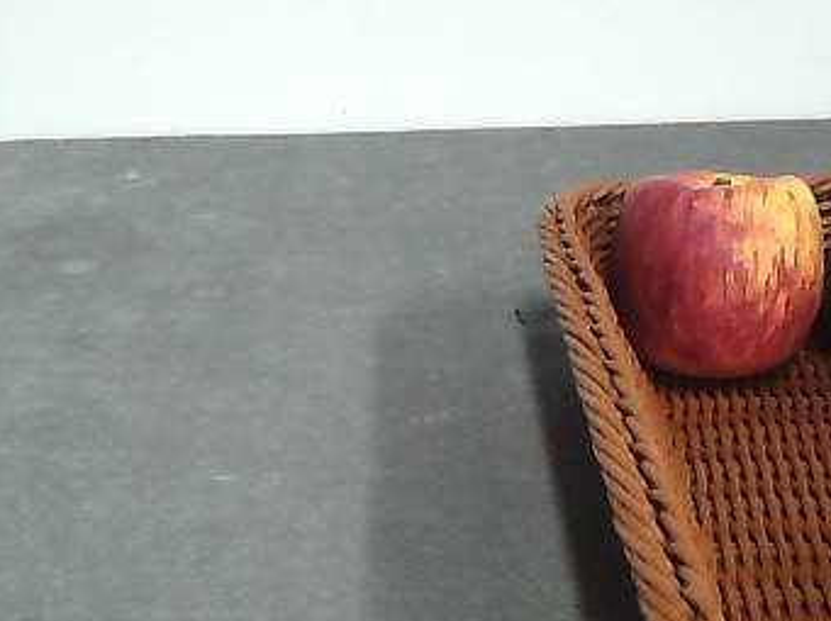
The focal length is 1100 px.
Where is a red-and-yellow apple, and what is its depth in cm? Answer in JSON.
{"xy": [717, 252], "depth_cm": 35.8}
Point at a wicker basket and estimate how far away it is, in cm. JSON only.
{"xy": [783, 524], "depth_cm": 32.4}
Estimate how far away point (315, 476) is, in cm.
37.5
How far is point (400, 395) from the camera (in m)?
0.419
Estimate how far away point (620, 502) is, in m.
0.261
